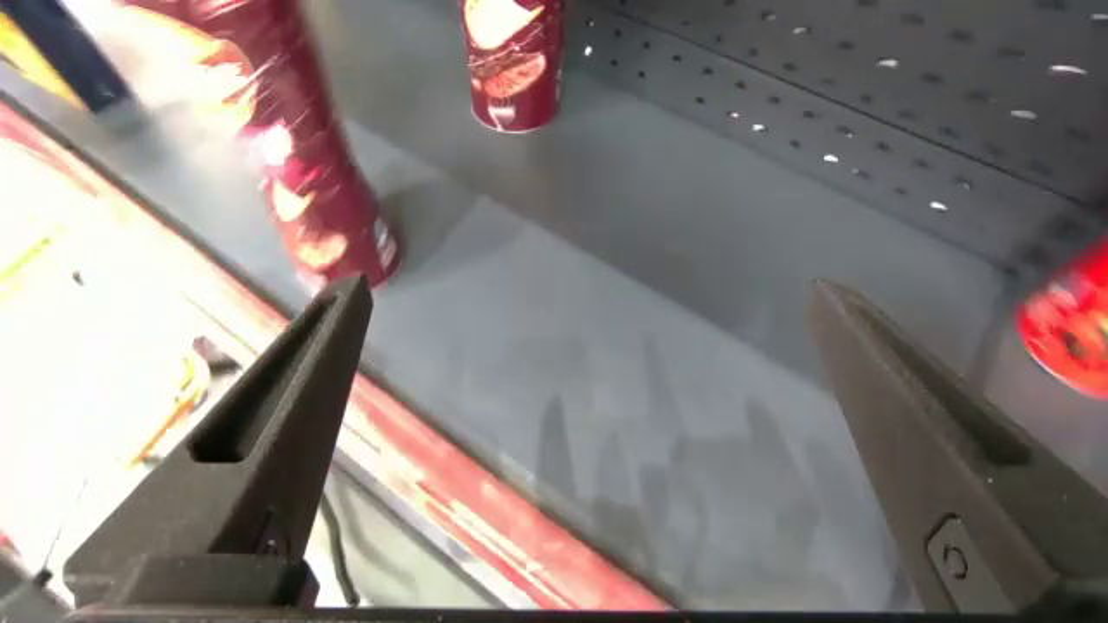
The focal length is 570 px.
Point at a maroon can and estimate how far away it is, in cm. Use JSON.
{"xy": [513, 26], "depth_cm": 35.3}
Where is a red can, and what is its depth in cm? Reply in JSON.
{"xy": [1063, 314], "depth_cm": 32.9}
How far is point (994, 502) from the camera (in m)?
0.071
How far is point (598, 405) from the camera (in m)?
0.334
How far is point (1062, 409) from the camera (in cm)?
34.5
